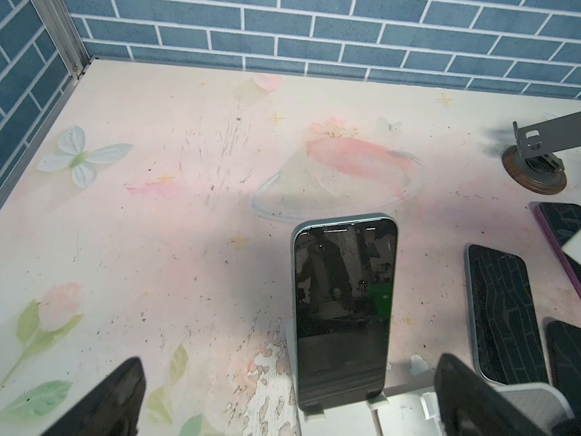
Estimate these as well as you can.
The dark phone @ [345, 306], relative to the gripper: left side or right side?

right

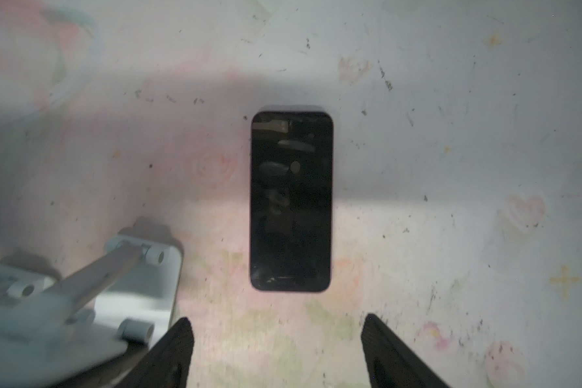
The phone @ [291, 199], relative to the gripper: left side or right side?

right

